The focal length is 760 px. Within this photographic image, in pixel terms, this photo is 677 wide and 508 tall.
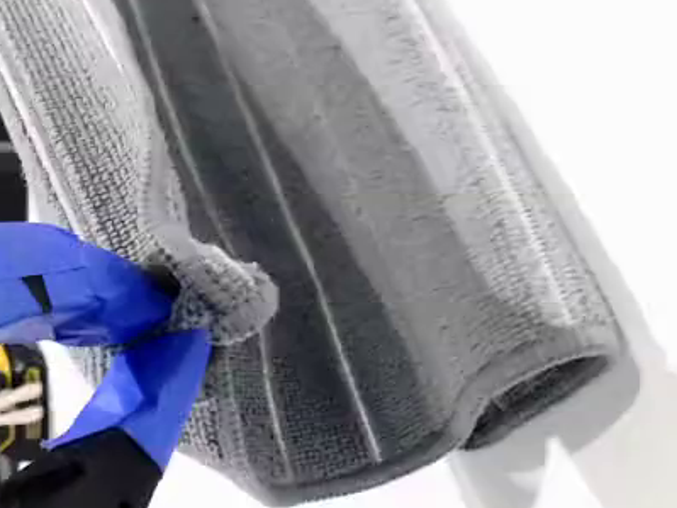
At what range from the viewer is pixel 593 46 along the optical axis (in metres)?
0.16

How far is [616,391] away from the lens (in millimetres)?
168

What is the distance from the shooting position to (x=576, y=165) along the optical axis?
0.556ft

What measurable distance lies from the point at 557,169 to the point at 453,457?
8.5 cm

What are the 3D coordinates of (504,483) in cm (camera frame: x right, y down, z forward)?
(4.2, 5.8, 20.0)

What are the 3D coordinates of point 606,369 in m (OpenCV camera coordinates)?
(0.057, 0.025, 0.170)

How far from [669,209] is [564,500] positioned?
74mm

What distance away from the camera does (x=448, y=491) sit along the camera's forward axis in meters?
0.22

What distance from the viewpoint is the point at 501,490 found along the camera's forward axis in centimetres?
20.1

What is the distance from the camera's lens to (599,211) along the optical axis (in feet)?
0.54

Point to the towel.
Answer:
(362, 231)

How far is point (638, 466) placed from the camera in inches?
6.50

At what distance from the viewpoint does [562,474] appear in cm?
18.3

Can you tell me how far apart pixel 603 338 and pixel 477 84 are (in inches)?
2.67
